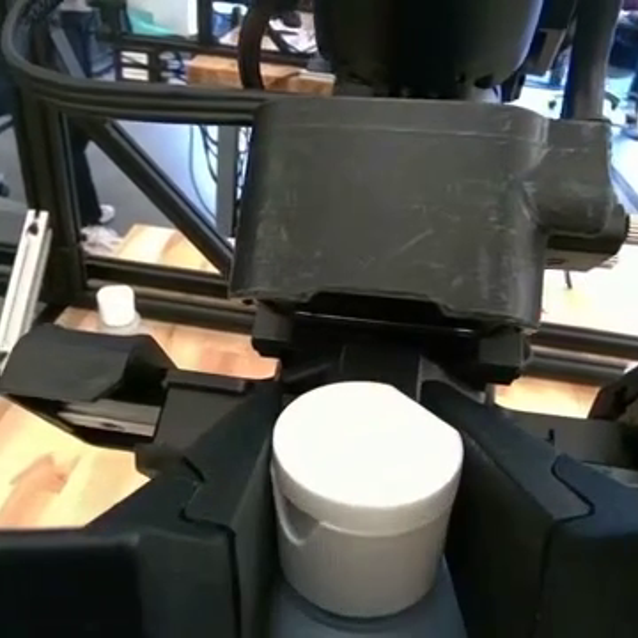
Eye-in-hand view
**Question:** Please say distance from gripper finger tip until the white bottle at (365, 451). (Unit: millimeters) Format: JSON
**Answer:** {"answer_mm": 32}

